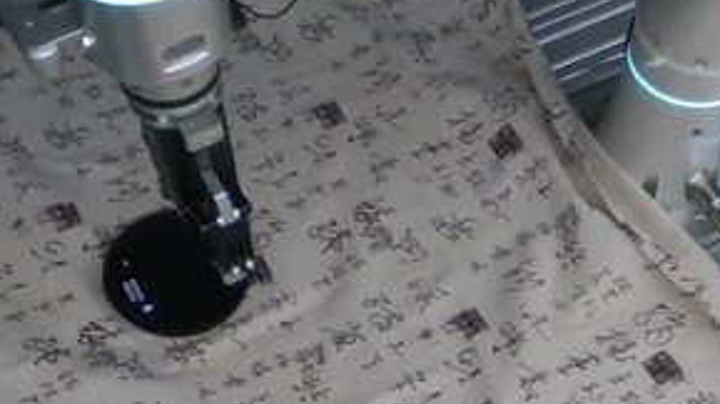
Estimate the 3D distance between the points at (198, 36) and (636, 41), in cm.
50.7
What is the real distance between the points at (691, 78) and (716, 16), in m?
0.077
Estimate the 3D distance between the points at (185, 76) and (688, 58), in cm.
50.1
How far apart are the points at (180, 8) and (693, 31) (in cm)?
50.2
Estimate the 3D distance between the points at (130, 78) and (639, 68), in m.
0.539
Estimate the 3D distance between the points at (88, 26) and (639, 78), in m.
0.571
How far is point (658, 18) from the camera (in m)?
1.024
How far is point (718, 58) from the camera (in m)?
1.024
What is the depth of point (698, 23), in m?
0.995
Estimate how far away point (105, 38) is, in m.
0.712
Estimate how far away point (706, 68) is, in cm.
103.6
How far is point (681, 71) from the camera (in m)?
1.046
